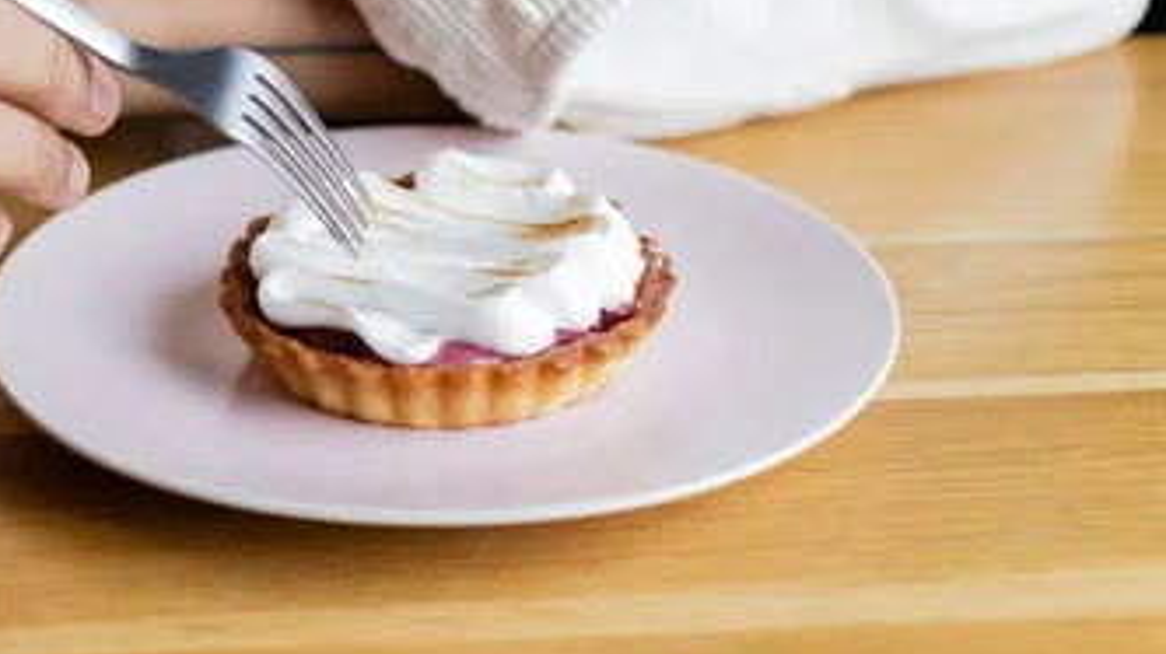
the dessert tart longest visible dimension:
90 mm
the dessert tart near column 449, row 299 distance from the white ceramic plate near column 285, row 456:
48 mm
